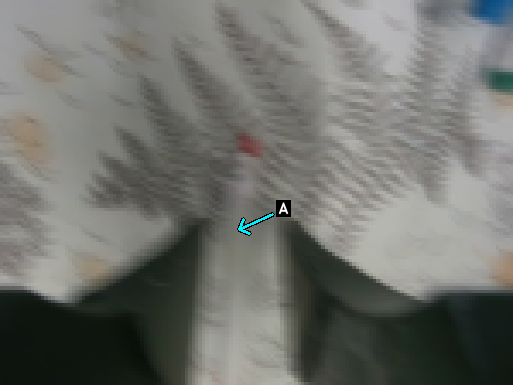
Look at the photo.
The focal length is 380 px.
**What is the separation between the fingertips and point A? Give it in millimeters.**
4 millimetres

